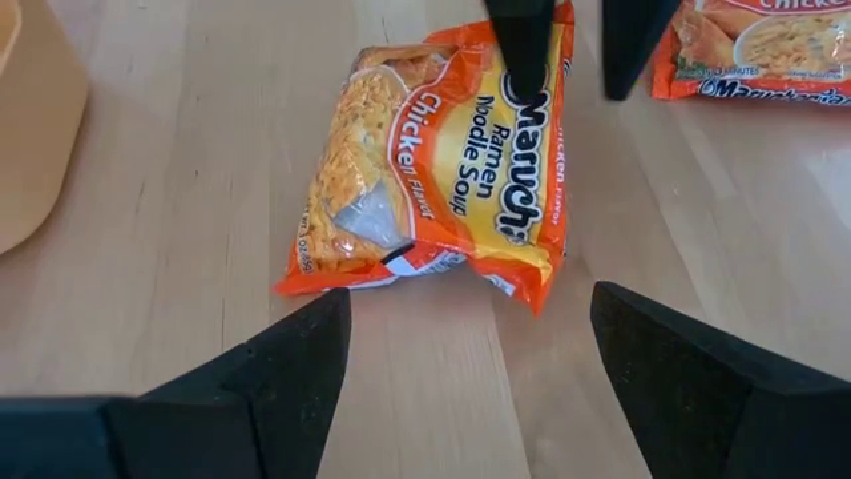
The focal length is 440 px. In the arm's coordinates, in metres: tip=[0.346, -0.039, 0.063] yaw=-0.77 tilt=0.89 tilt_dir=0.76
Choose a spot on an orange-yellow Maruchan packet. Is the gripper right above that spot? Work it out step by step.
Orange-yellow Maruchan packet: pixel (439, 186)
Spot straight below the gripper: (442, 377)
Offset right in the picture ~ -0.003 m
Offset up in the picture ~ 0.064 m
Picture right, in the arm's axes = (cos(yaw), sin(yaw)) = (cos(-0.77), sin(-0.77)) = (0.718, -0.696)
Picture up, in the arm's axes = (-sin(yaw), cos(yaw)) = (0.696, 0.718)
Move = offset right * picture right + offset up * picture up = -0.003 * (0.718, -0.696) + 0.064 * (0.696, 0.718) = (0.042, 0.048) m
Target = tip + move = (0.346, -0.039) + (0.042, 0.048) = (0.388, 0.009) m
Length of the move = sqrt(0.042**2 + 0.048**2) = 0.064 m
Lined up (within 0.02 m)? 0.064 >= 0.02, so no
